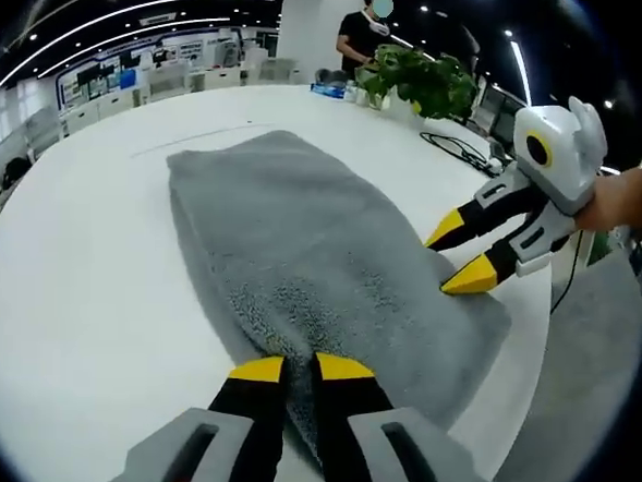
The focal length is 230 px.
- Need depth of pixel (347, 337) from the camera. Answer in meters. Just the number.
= 0.124
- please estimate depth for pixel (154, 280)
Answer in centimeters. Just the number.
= 13.9
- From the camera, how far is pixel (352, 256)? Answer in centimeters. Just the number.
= 16.7
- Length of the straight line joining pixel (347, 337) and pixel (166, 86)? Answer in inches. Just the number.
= 107.3
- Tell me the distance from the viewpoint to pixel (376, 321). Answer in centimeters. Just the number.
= 13.5
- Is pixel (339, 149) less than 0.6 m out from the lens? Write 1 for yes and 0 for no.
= 1
